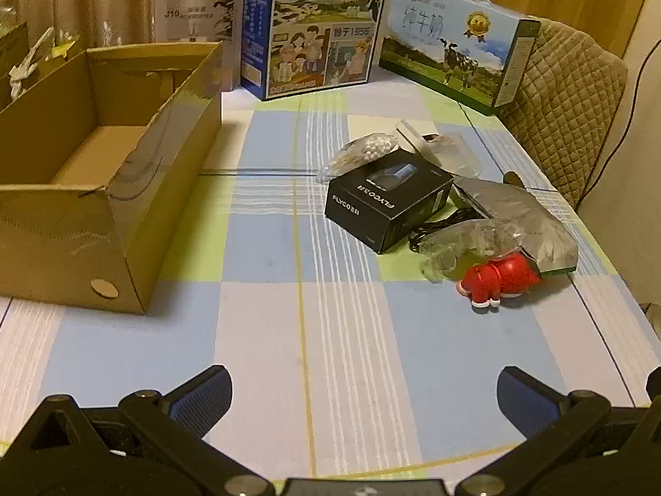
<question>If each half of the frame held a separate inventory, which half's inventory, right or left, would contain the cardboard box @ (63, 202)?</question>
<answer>left</answer>
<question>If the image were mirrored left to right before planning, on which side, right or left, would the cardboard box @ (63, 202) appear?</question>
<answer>right</answer>
